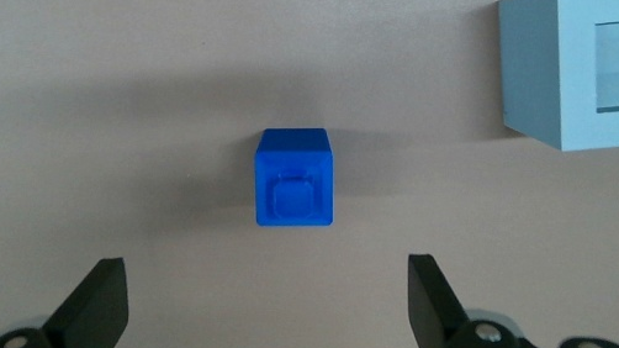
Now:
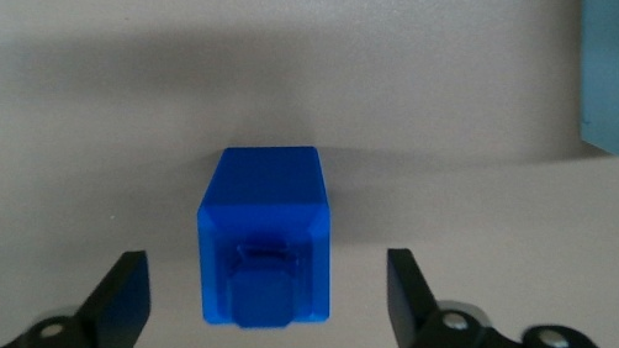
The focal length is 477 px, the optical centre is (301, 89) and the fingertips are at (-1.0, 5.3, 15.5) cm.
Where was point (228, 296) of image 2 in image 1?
[274, 200]
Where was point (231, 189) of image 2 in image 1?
[273, 145]
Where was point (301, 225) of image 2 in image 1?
[316, 162]
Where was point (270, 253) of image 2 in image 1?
[297, 178]
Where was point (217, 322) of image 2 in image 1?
[266, 224]
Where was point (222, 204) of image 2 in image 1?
[268, 150]
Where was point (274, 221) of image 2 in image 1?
[300, 160]
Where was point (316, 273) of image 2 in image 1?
[324, 194]
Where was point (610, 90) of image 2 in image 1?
[516, 90]
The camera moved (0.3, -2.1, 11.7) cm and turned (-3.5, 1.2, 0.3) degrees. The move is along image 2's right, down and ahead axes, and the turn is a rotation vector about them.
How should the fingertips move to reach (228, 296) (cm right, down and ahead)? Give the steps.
Match in image 1: (274, 200)
Lens distortion: small
Without the rotation = (274, 200) rotated by (3.5, -1.2, -0.3) degrees = (265, 170)
Parallax in y = 170 - 296 = -126 px
Pixels from centre = 170 - 89 = 81 px
Depth = (focal length * move down - pixels from centre * move ahead) / parallax = (477 * (-2.1) - 81 * 11.7) / (-126) = (-1001.7 - 947.7) / (-126) = -1949.4 / (-126) = 15.5 cm
Right of the camera = (x - centre x) * depth / focal length = (228 - 301) * 15.5 / 477 = -2.4 cm
Down from the camera = (y - centre y) * depth / focal length = (296 - 89) * 15.5 / 477 = 6.7 cm
From the fingertips = (right, down, depth) - fingertips = (-2.4, 6.7, 15.5) - (-1.0, 5.3, 15.5) = (-1.4, 1.4, 0.0) cm
Would closing now pinch that exact spot? maybe
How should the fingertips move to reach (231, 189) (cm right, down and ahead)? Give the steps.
Match in image 1: (273, 145)
Lens distortion: small
Without the rotation = (273, 145) rotated by (3.5, -1.2, -0.3) degrees = (263, 116)
Parallax in y = 116 - 189 = -73 px
Pixels from centre = 116 - 89 = 27 px
Depth = (focal length * move down - pixels from centre * move ahead) / parallax = (477 * (-2.1) - 27 * 11.7) / (-73) = (-1001.7 - 315.9) / (-73) = -1317.6 / (-73) = 18.0 cm
Right of the camera = (x - centre x) * depth / focal length = (231 - 301) * 18.0 / 477 = -2.6 cm
Down from the camera = (y - centre y) * depth / focal length = (189 - 89) * 18.0 / 477 = 3.8 cm
From the fingertips = (right, down, depth) - fingertips = (-2.6, 3.8, 18.0) - (-1.0, 5.3, 15.5) = (-1.6, -1.5, 2.5) cm
Would closing now pinch that exact spot? no
